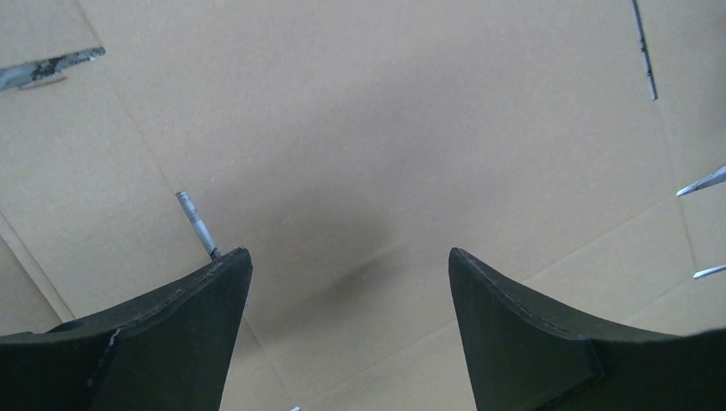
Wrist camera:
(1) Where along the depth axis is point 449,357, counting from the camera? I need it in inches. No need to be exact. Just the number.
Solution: 8
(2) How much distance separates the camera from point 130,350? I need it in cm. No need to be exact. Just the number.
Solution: 7
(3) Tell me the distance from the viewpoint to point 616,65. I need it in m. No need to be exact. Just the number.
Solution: 0.21
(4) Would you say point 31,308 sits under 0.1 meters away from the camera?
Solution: No
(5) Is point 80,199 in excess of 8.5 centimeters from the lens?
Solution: Yes
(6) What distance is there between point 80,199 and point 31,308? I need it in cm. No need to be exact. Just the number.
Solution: 5
